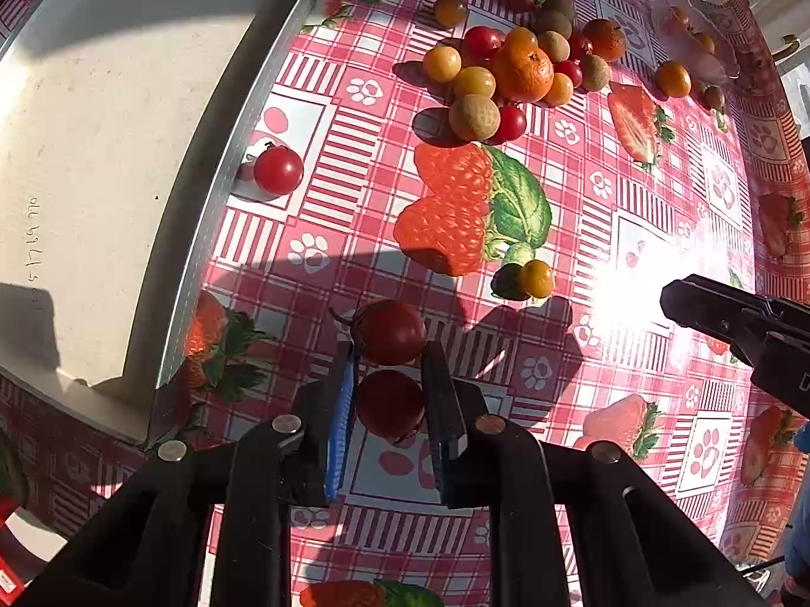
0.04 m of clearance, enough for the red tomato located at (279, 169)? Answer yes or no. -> Yes
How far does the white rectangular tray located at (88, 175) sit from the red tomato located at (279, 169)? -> 0.116 m
